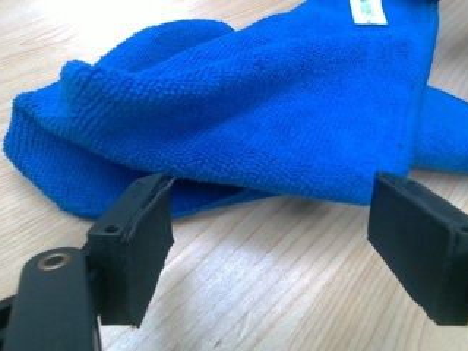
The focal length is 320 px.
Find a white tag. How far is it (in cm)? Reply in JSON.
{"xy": [369, 16], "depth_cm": 20.9}
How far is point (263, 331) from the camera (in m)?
0.12
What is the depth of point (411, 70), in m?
0.17
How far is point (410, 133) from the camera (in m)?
0.14
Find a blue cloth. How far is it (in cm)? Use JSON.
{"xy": [285, 106], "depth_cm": 14.4}
